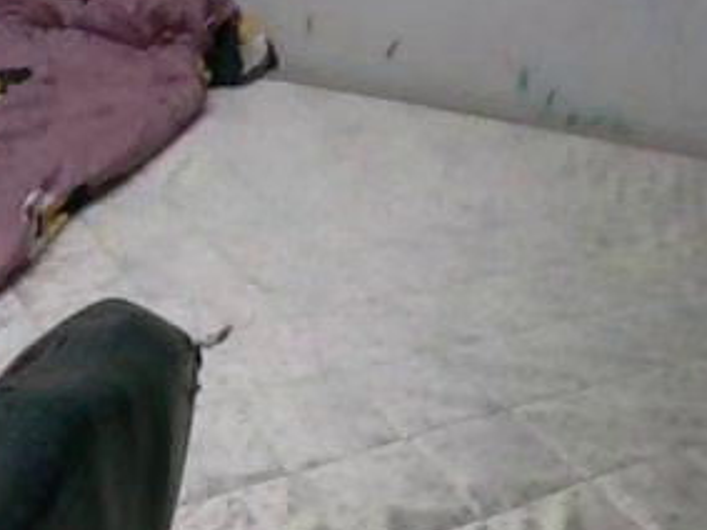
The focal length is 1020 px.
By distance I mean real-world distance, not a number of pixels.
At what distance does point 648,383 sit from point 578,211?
0.336 m

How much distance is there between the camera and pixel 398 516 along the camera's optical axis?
684 mm

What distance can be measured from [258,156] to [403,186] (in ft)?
0.566

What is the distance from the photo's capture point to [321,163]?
119.0cm

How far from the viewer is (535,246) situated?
1.054 m

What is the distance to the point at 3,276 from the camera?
0.904 metres

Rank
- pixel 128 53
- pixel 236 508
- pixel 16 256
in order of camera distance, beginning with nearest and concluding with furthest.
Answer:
pixel 236 508
pixel 16 256
pixel 128 53

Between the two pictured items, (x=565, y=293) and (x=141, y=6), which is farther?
(x=141, y=6)

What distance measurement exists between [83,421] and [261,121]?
123.4 cm

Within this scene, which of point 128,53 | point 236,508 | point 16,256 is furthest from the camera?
point 128,53

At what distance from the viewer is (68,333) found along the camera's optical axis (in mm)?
90

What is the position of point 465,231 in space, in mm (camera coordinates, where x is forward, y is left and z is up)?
(1070, -119, 34)

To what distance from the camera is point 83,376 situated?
80mm

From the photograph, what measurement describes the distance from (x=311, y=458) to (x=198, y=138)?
23.31 inches

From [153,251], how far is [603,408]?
17.44 inches

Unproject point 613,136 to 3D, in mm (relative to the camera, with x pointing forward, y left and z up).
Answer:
(1361, -350, 172)

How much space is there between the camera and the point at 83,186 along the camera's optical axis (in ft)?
3.454

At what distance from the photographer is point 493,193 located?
1161 millimetres

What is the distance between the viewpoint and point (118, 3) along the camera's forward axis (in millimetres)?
1360

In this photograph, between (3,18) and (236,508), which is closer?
(236,508)

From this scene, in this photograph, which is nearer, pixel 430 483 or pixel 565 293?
pixel 430 483

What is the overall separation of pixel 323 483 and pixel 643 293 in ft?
1.400

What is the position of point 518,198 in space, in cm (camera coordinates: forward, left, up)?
(115.2, -18.8, 7.4)
